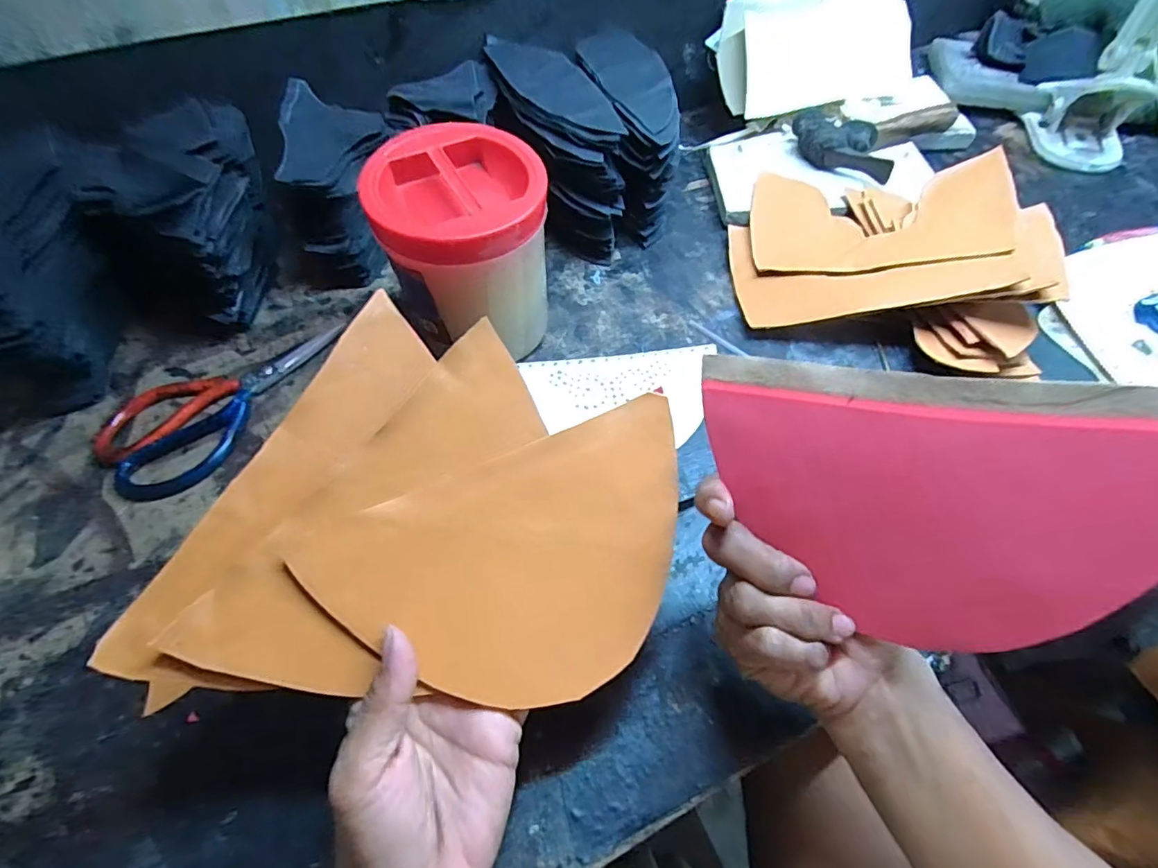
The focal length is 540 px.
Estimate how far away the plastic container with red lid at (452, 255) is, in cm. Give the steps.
Endpoints: (437, 123), (437, 356)
Actual span ~ 17.6 cm
Apparent span = 356 - 123 = 233 px
Depth = focal length * actual span / apparent span = 540 * 17.6 / 233 = 40.8 cm
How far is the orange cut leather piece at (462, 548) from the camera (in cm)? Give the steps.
Endpoints: (288, 571), (676, 457)
Actual span ~ 19.2 cm
Apparent span = sqrt((676 - 288)**2 + (571 - 457)**2) = 404 px
Depth = focal length * actual span / apparent span = 540 * 19.2 / 404 = 25.7 cm
